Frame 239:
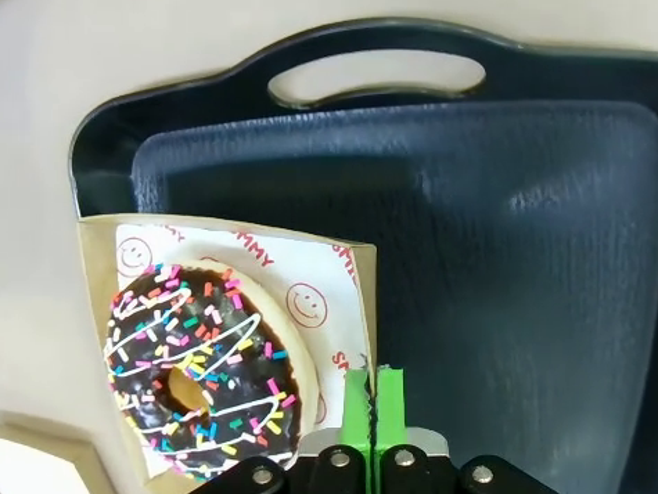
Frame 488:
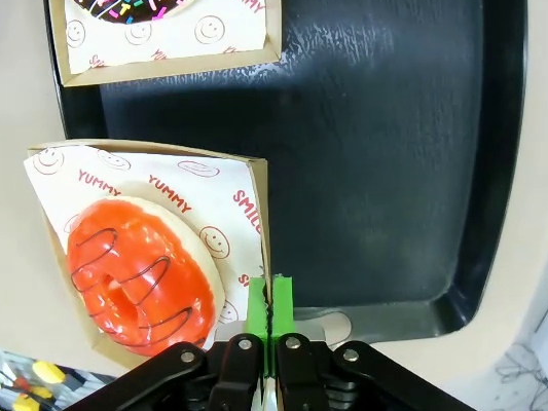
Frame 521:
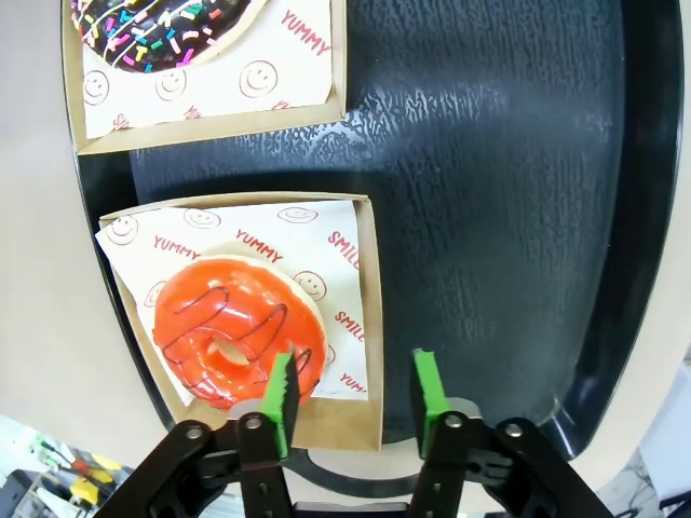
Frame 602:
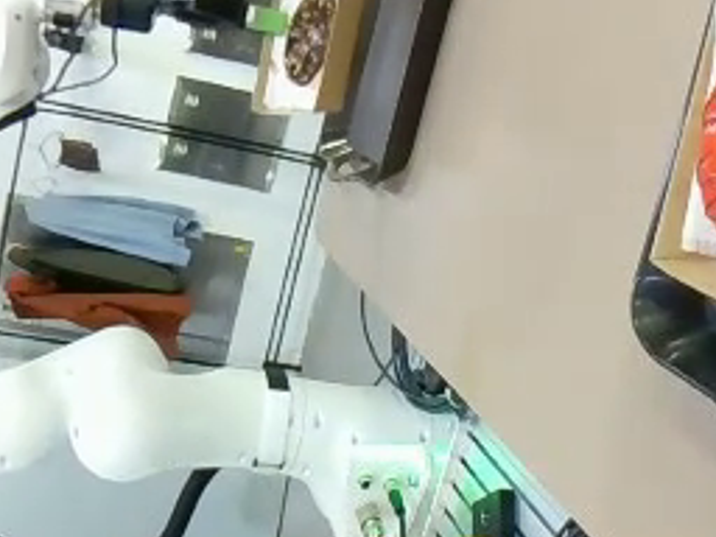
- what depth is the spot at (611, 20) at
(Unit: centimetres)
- Depth: 58.1 centimeters.
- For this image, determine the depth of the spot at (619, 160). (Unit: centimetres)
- The depth is 53.9 centimeters.
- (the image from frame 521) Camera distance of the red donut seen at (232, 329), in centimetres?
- It's about 16.6 centimeters away.
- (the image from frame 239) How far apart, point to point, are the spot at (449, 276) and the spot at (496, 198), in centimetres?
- The distance is about 4.0 centimeters.
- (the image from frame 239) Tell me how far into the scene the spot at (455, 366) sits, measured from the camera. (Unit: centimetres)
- 22.7 centimeters from the camera.
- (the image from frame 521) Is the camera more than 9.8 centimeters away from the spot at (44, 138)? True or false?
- true
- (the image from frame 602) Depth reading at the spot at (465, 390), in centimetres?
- About 68.3 centimeters from the camera.
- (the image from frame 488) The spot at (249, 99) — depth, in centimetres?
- Close to 21.9 centimeters.
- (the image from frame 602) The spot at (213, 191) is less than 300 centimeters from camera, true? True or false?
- false
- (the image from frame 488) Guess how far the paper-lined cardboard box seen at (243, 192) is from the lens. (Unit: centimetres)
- Close to 14.9 centimeters.
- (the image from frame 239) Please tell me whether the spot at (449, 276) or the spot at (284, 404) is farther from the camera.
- the spot at (449, 276)
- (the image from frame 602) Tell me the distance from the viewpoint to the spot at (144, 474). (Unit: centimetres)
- Close to 101.6 centimeters.
